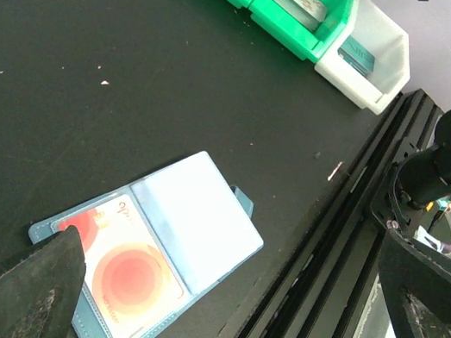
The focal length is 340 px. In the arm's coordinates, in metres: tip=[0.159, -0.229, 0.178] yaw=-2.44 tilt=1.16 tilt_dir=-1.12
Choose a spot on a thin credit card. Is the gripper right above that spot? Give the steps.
Thin credit card: pixel (130, 279)
Spot straight below the gripper: (102, 322)
Error right in the picture ≈ 0.012 m
Error up in the picture ≈ 0.027 m
Picture right, in the arm's axes = (cos(yaw), sin(yaw)) = (cos(-2.44), sin(-2.44)) = (-0.764, -0.645)
Picture up, in the arm's axes = (-sin(yaw), cos(yaw)) = (0.645, -0.764)
Move = error right × picture right + error up × picture up = 0.012 × (-0.764, -0.645) + 0.027 × (0.645, -0.764) = (0.008, -0.028) m
New position = tip + move = (0.159, -0.229) + (0.008, -0.028) = (0.167, -0.257) m
Length of the move = √(0.008² + (-0.028)²) = 0.029 m
Lined up (within 0.02 m)? 0.029 ≥ 0.02, so no
